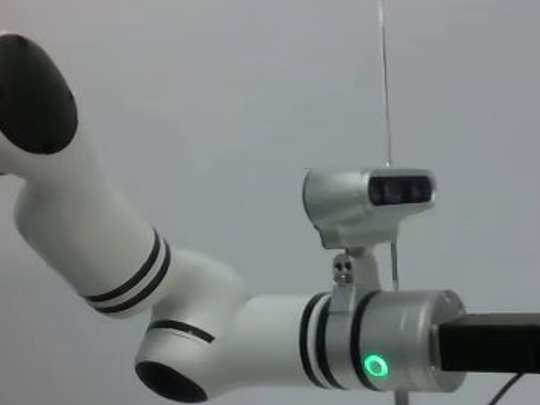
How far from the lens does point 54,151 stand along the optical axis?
50.7 cm

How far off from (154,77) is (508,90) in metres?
0.31

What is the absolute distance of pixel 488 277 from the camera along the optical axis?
83.6 centimetres

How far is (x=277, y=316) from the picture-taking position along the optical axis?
603mm

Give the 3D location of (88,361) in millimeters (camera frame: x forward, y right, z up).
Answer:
(843, -161, -141)

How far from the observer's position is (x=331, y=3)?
82.8cm

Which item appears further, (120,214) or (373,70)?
(373,70)

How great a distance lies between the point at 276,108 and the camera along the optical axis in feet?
2.74

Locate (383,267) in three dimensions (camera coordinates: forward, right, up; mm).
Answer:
(839, 103, -59)

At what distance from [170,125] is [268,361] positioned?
304 millimetres

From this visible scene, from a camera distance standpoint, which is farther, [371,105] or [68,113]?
[371,105]

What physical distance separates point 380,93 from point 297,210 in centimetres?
12.8

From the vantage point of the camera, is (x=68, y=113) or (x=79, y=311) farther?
(x=79, y=311)

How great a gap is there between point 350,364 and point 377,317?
0.112 feet

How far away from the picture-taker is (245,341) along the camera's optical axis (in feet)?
2.00

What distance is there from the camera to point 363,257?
584 millimetres

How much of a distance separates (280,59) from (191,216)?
0.525ft

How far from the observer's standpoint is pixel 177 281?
2.010 feet

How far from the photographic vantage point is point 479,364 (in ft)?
1.72

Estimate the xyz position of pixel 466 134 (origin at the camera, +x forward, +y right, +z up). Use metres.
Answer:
(0.831, 0.177, 0.061)

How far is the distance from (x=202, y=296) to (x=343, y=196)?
12.5cm
